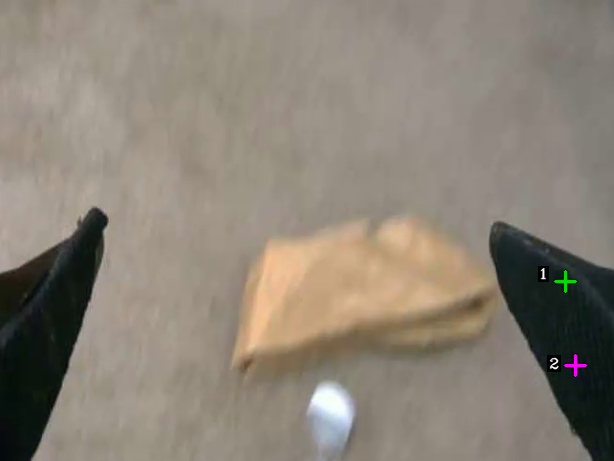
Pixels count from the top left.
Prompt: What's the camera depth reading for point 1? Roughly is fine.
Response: 100 millimeters

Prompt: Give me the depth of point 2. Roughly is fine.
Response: 97 millimeters

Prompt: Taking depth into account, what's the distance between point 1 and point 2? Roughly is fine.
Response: 13 millimeters

